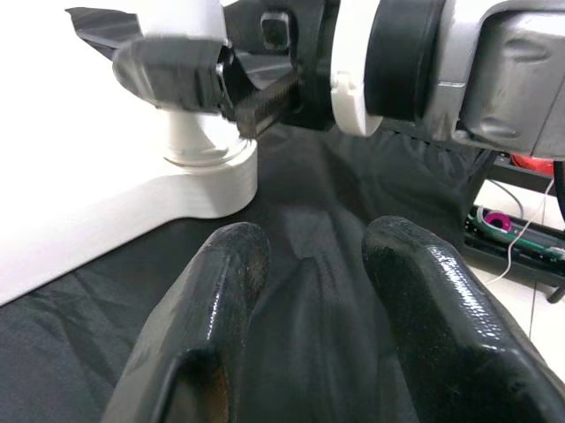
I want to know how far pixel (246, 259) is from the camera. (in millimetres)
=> Depth: 77 millimetres.
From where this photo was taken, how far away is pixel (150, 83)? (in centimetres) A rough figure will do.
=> Its depth is about 13 centimetres.
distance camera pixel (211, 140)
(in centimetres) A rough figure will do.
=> Maybe 20 centimetres.
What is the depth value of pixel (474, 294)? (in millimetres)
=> Approximately 61 millimetres.
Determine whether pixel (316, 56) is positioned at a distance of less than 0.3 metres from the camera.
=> yes
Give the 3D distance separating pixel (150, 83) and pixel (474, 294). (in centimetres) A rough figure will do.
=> My estimate is 12 centimetres.
